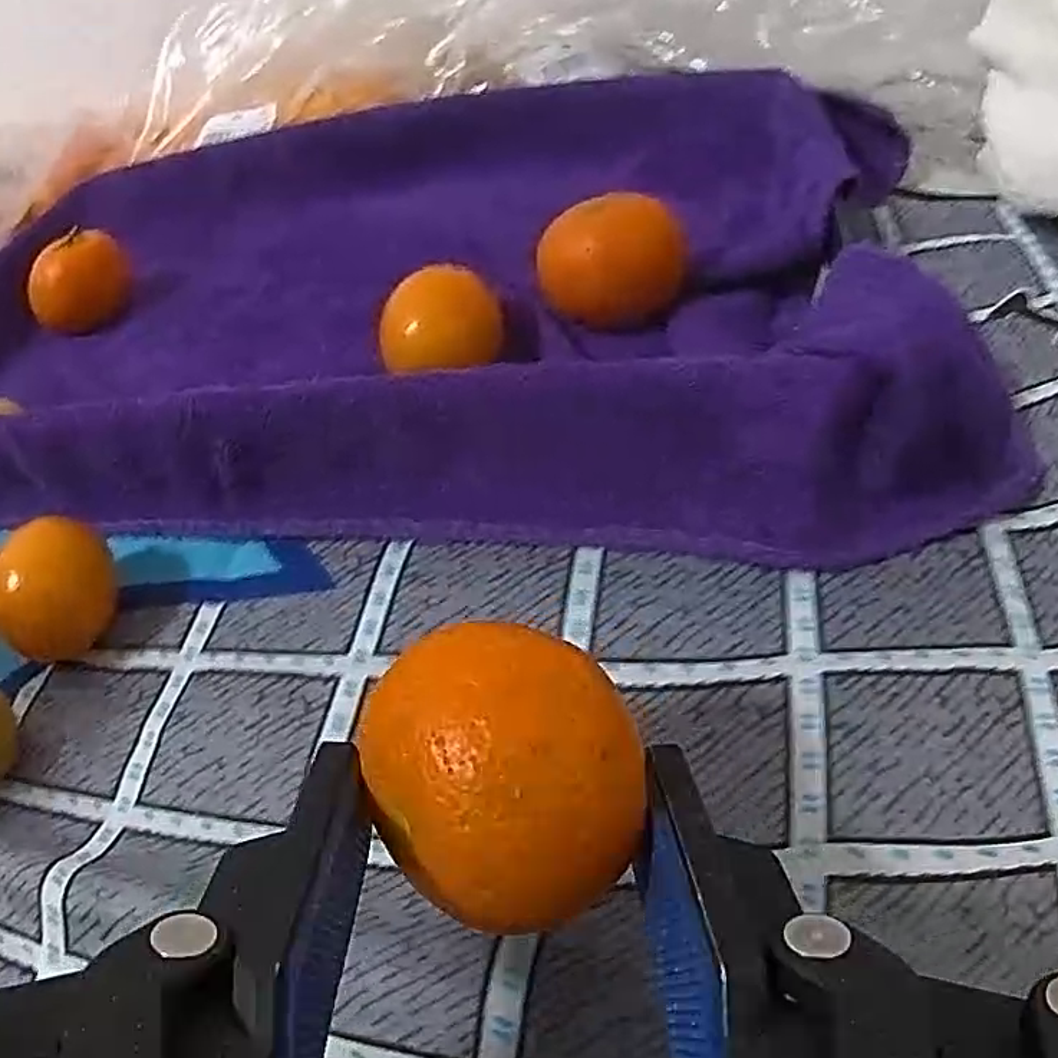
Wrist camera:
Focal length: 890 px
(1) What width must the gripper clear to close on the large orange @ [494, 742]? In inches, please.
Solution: 1.3
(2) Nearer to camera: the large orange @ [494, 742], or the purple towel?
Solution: large orange
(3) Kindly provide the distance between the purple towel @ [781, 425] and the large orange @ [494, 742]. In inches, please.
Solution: 3.6
